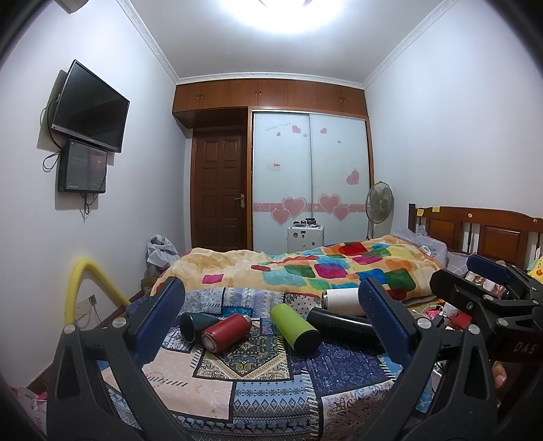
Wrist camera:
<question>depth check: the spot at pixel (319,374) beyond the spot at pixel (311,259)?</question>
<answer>No.</answer>
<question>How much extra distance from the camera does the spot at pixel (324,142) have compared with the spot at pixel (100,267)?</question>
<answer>About 1315 mm.</answer>
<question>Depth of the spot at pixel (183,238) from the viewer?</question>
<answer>About 2817 mm.</answer>
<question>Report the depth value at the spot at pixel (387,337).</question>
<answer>About 76 mm.</answer>
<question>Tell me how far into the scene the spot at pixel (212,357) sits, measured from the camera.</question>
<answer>About 351 mm.</answer>
